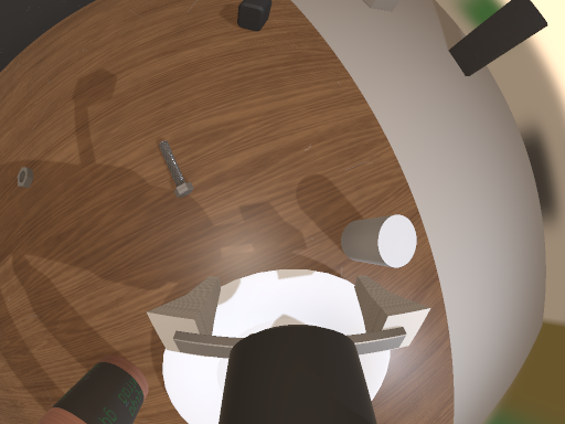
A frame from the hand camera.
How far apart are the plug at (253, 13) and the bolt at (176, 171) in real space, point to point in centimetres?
17.4 centimetres or so.
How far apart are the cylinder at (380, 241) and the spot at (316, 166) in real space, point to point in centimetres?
8.4 centimetres or so.
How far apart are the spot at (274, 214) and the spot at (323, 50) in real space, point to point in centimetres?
19.0 centimetres or so.
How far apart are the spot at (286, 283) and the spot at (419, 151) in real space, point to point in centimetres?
161.8 centimetres or so.
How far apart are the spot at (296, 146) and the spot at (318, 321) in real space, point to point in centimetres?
14.5 centimetres or so.
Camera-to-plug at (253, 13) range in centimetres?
16.2 centimetres from the camera.
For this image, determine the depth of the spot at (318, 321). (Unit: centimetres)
I'd say 16.6 centimetres.
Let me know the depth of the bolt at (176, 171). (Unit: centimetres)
About 15.1 centimetres.
